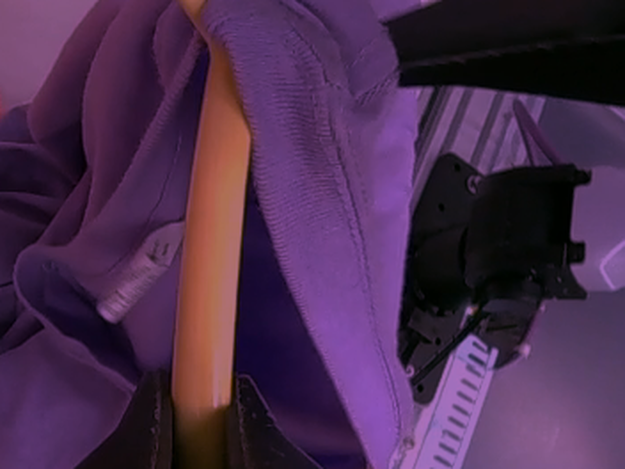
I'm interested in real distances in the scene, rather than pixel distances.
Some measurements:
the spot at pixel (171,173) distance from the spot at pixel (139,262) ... 1 inch
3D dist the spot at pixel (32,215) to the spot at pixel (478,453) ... 15 inches
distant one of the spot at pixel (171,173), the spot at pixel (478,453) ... The spot at pixel (478,453)
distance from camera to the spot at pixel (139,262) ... 7 inches
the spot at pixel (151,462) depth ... 3 inches
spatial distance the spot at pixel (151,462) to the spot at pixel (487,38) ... 4 inches
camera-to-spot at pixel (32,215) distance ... 15 inches
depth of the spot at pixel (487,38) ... 6 inches
